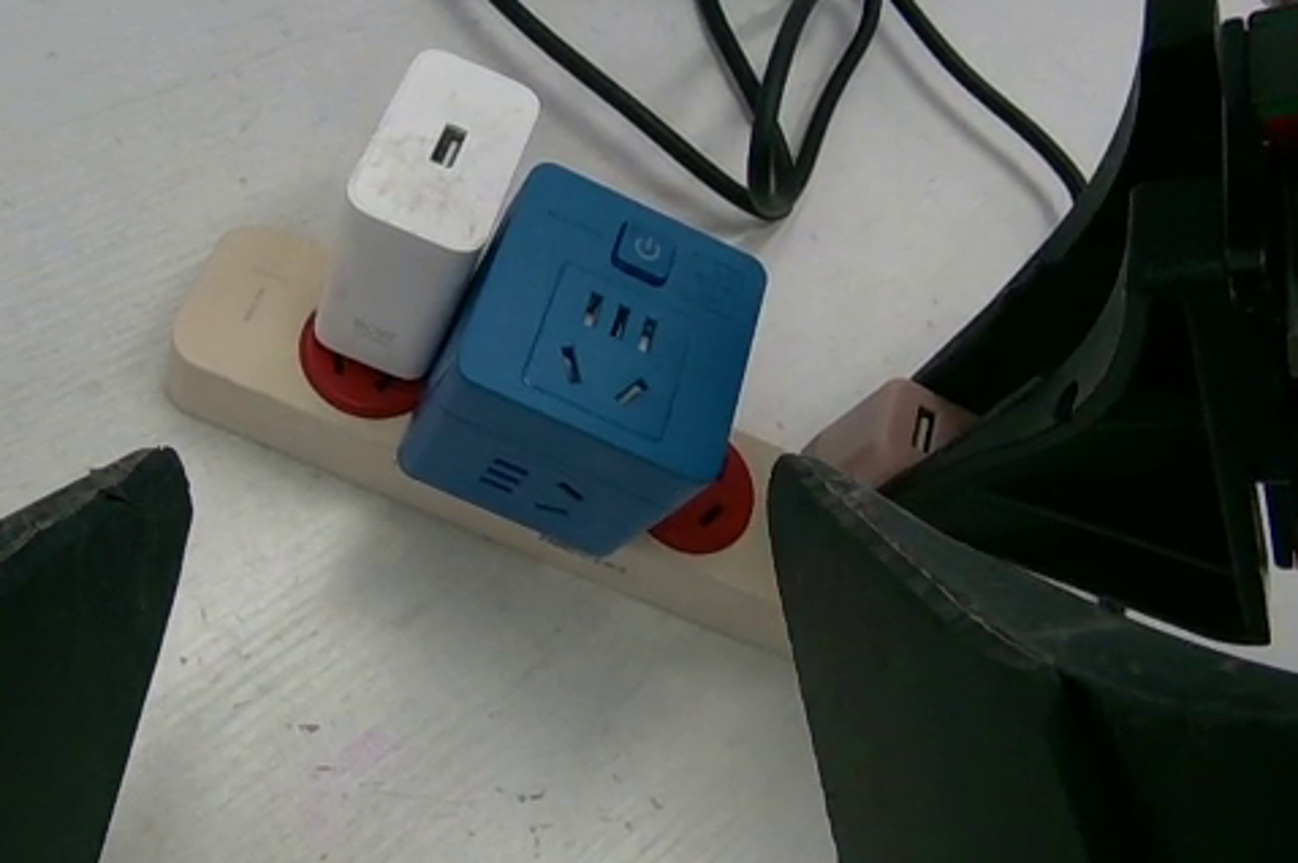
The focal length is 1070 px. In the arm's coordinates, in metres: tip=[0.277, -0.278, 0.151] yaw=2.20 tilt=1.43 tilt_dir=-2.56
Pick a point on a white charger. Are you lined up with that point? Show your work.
White charger: at (427, 196)
Spot straight below the gripper: (327, 697)
Gap right in the picture ≈ 0.000 m
Gap up in the picture ≈ 0.083 m
Picture right, in the arm's axes = (cos(yaw), sin(yaw)) = (cos(2.20), sin(2.20)) = (-0.589, 0.808)
Picture up, in the arm's axes = (-sin(yaw), cos(yaw)) = (-0.808, -0.589)
Move = gap right × picture right + gap up × picture up = 0.000 × (-0.589, 0.808) + 0.083 × (-0.808, -0.589) = (-0.067, -0.049) m
Goal = tip + move = (0.277, -0.278) + (-0.067, -0.049) = (0.210, -0.327) m
Distance to move = √((-0.067)² + (-0.049)²) = 0.083 m
Lined up (within 0.02 m)? 0.083 ≥ 0.02, so no
